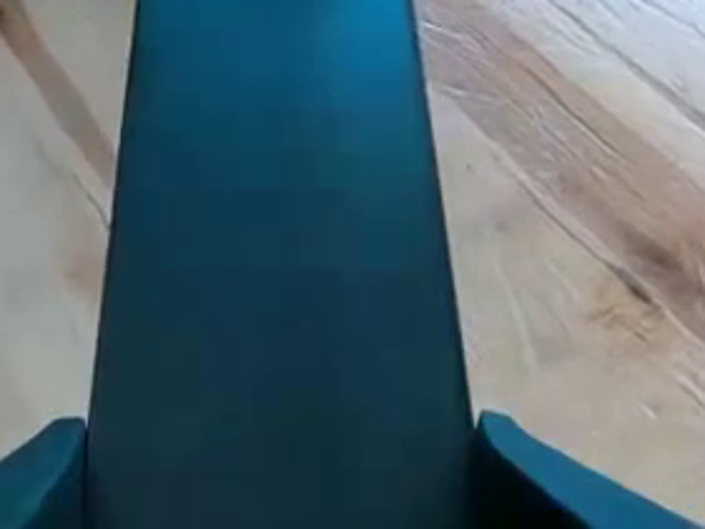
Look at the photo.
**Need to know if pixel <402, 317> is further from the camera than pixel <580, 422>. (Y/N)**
N

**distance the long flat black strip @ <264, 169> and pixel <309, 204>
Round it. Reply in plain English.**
approx 1 centimeter

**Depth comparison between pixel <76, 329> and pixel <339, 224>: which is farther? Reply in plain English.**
Farther: pixel <76, 329>

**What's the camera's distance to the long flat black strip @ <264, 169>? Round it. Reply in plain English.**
It's 12 centimeters away.

